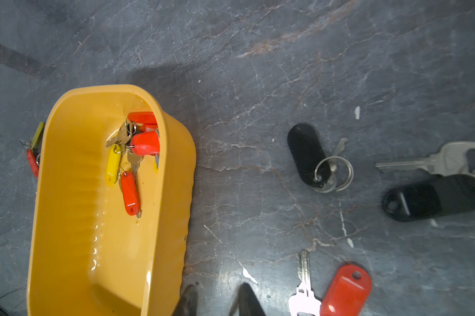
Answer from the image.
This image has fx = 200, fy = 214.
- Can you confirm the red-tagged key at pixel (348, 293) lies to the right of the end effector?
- yes
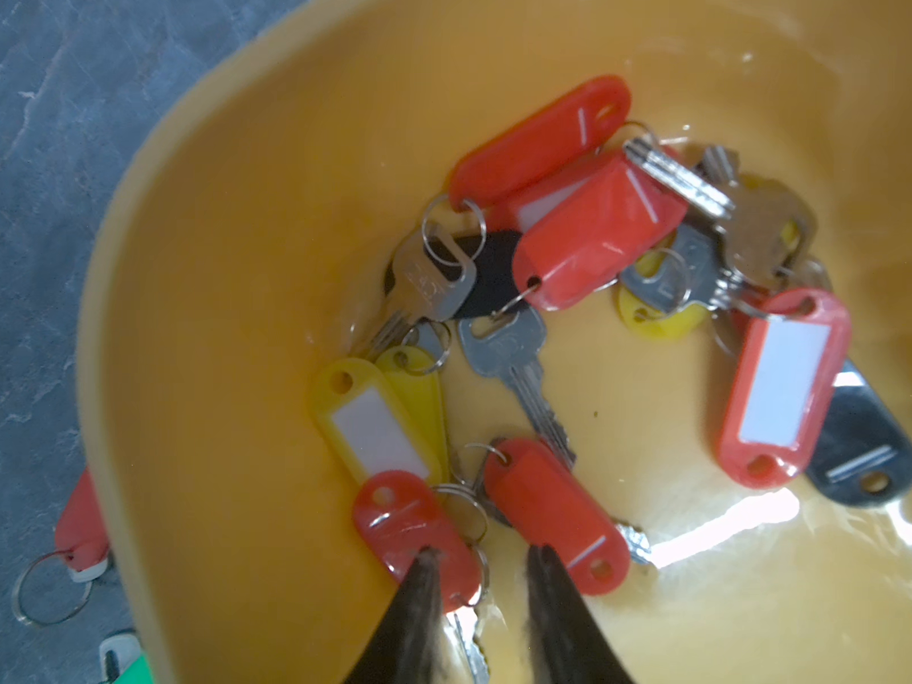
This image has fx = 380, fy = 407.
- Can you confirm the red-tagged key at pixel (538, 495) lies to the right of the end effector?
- yes
